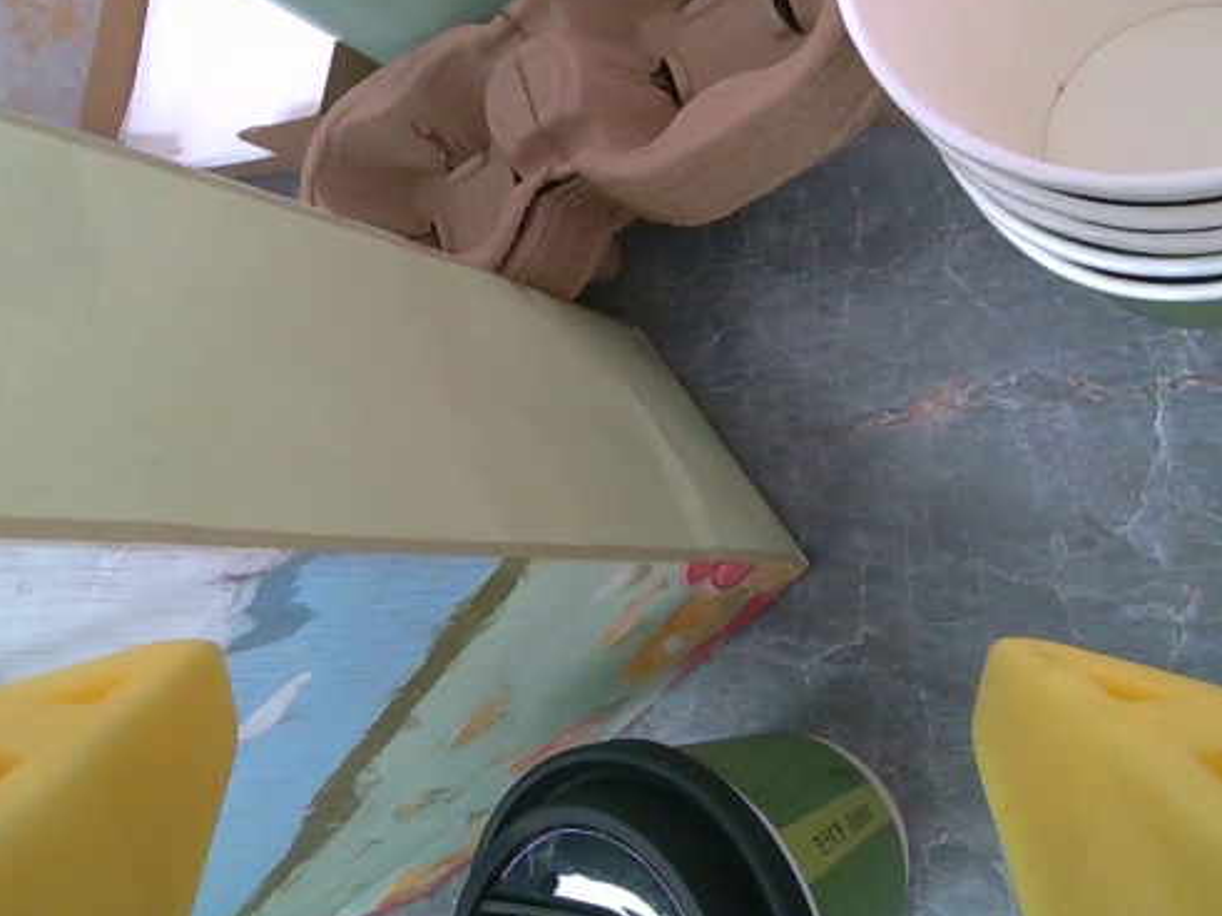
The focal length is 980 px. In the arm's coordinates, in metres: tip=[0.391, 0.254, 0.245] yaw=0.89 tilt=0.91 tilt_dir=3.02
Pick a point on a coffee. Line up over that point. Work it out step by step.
Coffee: pixel (690, 862)
Going straight down, the gripper lands at: (1056, 621)
Error right in the picture ≈ -0.051 m
Error up in the picture ≈ -0.043 m
Picture right, in the arm's axes = (cos(yaw), sin(yaw)) = (cos(0.89), sin(0.89)) = (0.629, 0.777)
Picture up, in the arm's axes = (-sin(yaw), cos(yaw)) = (-0.777, 0.629)
Move = error right · picture right + error up · picture up = -0.051 · (0.629, 0.777) + (-0.043) · (-0.777, 0.629) = (0.001, -0.067) m
Target = tip + move = (0.391, 0.254) + (0.001, -0.067) = (0.392, 0.187) m
Length of the move = √(0.001² + (-0.067)²) = 0.067 m
Lined up already (within 0.02 m)? 0.067 ≥ 0.02, so no
